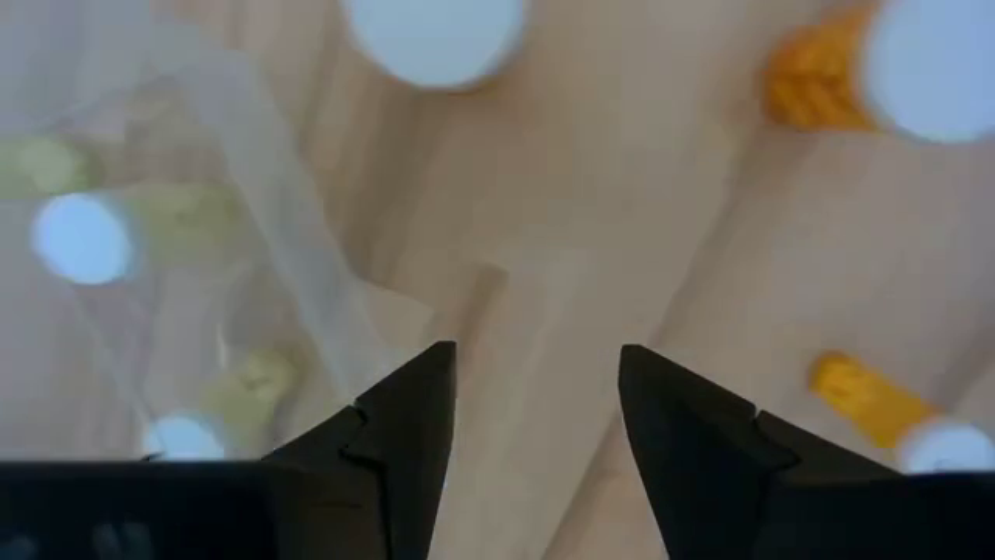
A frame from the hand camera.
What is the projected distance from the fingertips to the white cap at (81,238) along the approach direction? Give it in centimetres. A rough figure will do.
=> roughly 4 cm
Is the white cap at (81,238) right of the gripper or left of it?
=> left
